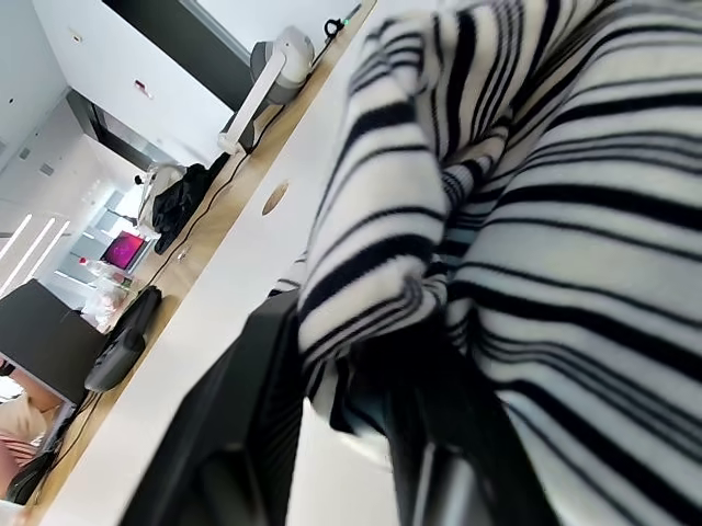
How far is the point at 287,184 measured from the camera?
0.366 m

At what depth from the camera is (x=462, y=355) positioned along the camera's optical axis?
0.063 meters

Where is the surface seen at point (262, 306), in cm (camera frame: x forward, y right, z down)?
(8.0, -2.2, 0.6)

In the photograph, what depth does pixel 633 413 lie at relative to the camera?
0.068m

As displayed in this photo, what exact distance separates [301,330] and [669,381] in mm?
76

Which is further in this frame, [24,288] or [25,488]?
[24,288]

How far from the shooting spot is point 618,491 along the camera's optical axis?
0.214 ft

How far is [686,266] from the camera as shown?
0.071m

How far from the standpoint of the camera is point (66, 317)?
31.75 inches

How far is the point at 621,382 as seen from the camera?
71mm

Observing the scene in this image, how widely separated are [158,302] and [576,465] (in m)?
0.650

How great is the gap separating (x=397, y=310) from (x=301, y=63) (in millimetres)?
704

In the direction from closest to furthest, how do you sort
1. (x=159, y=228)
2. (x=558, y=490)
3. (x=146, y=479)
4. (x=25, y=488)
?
(x=146, y=479) < (x=558, y=490) < (x=25, y=488) < (x=159, y=228)

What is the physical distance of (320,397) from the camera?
77 millimetres

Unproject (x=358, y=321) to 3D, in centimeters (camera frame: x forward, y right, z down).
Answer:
(6.0, 0.1, 0.7)

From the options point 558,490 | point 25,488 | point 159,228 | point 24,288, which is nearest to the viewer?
point 558,490

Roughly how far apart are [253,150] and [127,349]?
1.593ft

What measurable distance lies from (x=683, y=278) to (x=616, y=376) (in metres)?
0.025

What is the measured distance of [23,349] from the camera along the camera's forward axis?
61.6 centimetres

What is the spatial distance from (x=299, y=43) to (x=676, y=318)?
0.722 metres

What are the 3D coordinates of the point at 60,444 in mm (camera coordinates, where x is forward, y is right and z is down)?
(577, -512, 289)

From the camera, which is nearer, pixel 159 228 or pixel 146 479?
pixel 146 479

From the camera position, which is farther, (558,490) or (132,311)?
(132,311)
